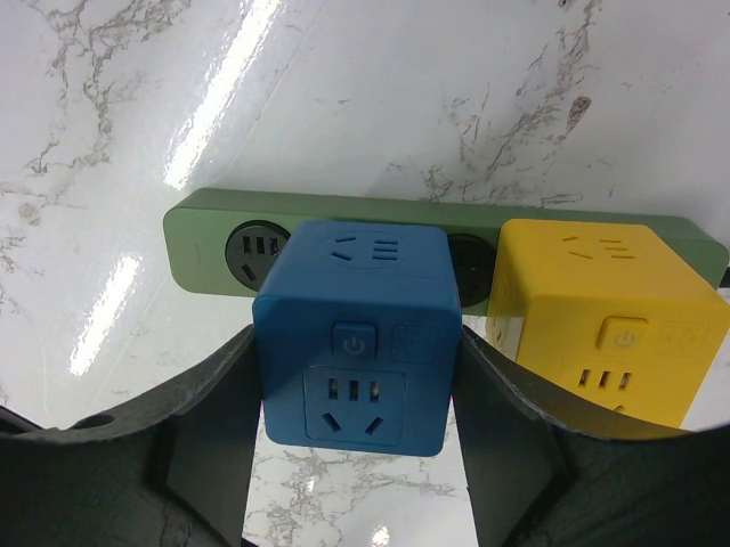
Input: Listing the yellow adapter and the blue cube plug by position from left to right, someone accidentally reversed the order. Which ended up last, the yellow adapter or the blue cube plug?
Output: the blue cube plug
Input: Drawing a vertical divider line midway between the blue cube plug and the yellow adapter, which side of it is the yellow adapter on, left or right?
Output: right
